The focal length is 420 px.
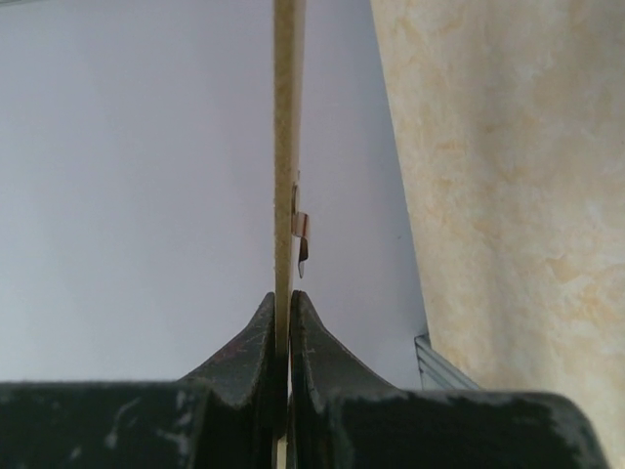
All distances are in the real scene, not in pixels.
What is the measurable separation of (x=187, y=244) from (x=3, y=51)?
389mm

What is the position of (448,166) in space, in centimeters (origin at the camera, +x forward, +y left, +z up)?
(58.1, -18.5, 9.2)

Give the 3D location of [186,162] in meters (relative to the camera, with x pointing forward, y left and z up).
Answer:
(0.690, 0.209, 0.118)

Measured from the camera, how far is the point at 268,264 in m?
0.76

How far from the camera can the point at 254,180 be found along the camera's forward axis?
0.72m

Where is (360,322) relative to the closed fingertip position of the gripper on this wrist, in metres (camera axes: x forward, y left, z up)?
(0.676, -0.102, -0.150)

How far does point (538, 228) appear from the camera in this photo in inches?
17.72

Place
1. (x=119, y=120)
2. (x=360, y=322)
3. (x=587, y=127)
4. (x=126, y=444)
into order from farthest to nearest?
(x=360, y=322) → (x=119, y=120) → (x=587, y=127) → (x=126, y=444)

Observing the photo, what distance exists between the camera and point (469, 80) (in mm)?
493

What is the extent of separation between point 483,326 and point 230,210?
0.44 metres

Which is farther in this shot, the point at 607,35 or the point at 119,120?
the point at 119,120

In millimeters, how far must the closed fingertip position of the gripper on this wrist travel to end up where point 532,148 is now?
377

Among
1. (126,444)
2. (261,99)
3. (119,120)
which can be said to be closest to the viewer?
(126,444)

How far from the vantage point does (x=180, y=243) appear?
710 mm

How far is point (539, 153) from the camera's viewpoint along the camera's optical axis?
0.42 m

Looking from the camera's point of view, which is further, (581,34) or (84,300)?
(84,300)

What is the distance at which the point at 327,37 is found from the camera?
0.71 metres

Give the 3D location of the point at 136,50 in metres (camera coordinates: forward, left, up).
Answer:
(0.642, 0.273, 0.285)

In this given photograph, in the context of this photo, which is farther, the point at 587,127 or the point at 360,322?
the point at 360,322

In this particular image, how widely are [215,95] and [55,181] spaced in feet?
0.94

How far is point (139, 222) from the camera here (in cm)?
68.7

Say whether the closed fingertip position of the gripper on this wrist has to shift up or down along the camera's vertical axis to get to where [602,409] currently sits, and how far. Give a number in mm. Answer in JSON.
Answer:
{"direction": "down", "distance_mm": 157}

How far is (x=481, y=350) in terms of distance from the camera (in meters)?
0.63

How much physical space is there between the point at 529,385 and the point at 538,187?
26.4 centimetres

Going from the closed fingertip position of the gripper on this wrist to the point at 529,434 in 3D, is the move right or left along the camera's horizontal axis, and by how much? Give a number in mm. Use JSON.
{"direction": "right", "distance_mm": 25}

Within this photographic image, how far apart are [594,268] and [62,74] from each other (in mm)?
729

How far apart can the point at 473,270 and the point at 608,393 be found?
21.5cm
